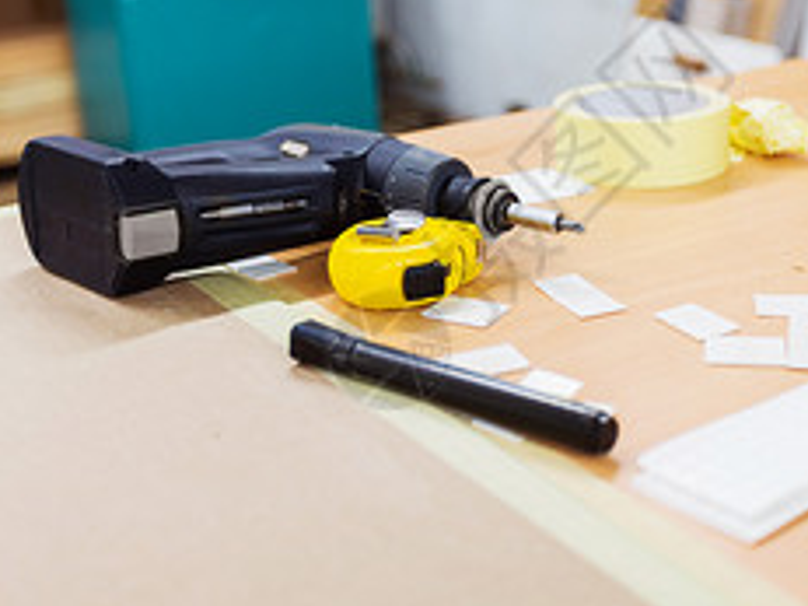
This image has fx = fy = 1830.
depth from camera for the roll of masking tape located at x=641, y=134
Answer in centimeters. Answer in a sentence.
The range from the camera to the roll of masking tape located at x=641, y=134 is 98.3 cm.
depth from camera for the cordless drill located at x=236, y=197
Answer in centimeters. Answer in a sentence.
The range from the camera to the cordless drill located at x=236, y=197 is 86.2 cm.
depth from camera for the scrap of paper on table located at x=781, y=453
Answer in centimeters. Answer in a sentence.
The range from the camera to the scrap of paper on table located at x=781, y=453 is 71.4 cm.
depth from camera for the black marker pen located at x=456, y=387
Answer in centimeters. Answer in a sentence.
The range from the camera to the black marker pen located at x=456, y=387 is 75.4 cm.
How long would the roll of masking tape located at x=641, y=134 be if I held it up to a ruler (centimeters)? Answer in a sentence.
End to end, the roll of masking tape located at x=641, y=134 spans about 9.3 cm.
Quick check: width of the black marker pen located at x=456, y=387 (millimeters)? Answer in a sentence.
The true width of the black marker pen located at x=456, y=387 is 15 mm.
